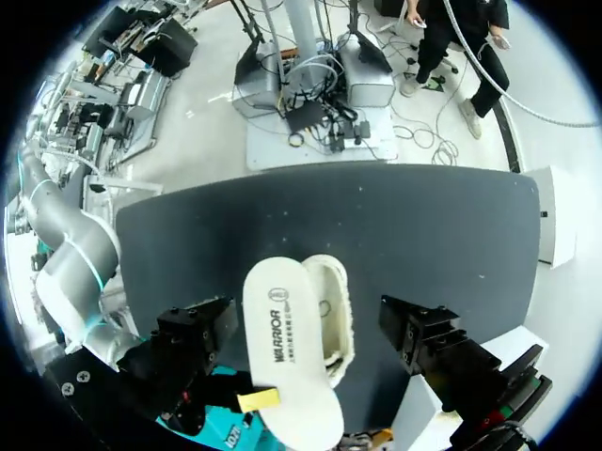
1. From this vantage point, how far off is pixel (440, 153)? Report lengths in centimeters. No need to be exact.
93 centimeters.
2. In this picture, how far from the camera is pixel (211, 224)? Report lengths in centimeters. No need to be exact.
34 centimeters.
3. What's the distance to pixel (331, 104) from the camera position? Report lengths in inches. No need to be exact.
35 inches.
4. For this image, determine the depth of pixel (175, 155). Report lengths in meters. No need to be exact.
1.15 meters.
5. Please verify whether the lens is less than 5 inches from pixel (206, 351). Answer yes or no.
Yes.
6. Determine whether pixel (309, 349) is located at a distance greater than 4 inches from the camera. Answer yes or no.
Yes.
